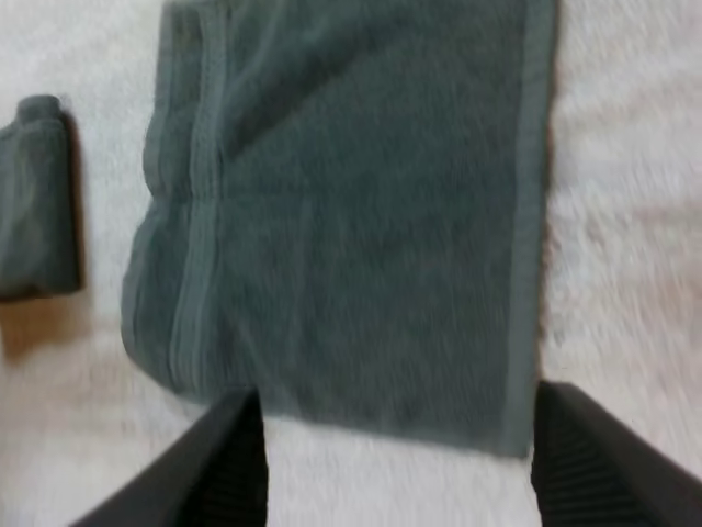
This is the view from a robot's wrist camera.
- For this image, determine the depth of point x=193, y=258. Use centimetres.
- 46.5 centimetres
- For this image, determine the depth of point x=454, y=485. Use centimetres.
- 35.3 centimetres
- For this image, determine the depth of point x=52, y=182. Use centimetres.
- 52.0 centimetres
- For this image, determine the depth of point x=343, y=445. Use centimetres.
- 39.2 centimetres
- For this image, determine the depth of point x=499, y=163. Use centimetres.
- 34.5 centimetres
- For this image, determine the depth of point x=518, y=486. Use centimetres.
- 33.5 centimetres
